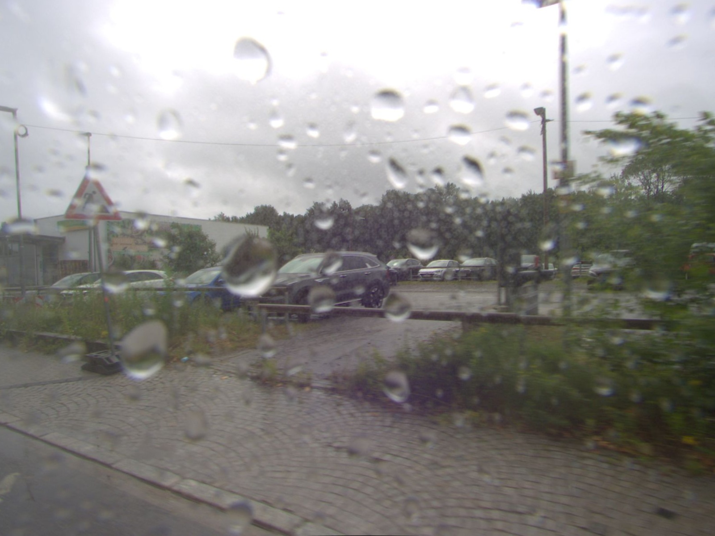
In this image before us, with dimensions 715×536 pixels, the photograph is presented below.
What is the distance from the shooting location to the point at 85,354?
794cm

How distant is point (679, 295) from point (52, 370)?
330 inches

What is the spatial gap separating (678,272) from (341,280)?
8.55 m

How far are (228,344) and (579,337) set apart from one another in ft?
19.5

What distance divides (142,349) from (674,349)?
7.05 m

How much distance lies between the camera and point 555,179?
540 cm

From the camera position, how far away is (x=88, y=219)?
6.56 m

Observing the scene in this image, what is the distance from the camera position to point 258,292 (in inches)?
392

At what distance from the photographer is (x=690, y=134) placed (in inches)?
141

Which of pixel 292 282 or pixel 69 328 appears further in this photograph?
pixel 292 282

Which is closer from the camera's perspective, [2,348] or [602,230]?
[602,230]

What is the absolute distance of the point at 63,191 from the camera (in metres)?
6.40

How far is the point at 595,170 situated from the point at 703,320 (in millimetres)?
1745

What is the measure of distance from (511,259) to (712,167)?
4.14m

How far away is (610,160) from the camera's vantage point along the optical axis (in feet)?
12.1

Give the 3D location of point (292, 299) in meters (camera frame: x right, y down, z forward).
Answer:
(-1.54, 0.72, 10.31)

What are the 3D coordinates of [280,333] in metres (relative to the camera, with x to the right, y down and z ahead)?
(-1.61, 1.33, 9.19)

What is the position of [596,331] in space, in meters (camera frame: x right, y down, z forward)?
(2.20, 0.56, 4.02)

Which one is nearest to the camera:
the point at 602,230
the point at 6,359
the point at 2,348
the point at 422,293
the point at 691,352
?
the point at 691,352

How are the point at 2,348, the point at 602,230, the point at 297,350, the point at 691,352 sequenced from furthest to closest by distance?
the point at 2,348, the point at 297,350, the point at 602,230, the point at 691,352

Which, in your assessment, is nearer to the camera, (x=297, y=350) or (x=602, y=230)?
(x=602, y=230)

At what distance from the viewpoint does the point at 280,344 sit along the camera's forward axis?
27.2 feet

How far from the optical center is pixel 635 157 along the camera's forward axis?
3.75 m
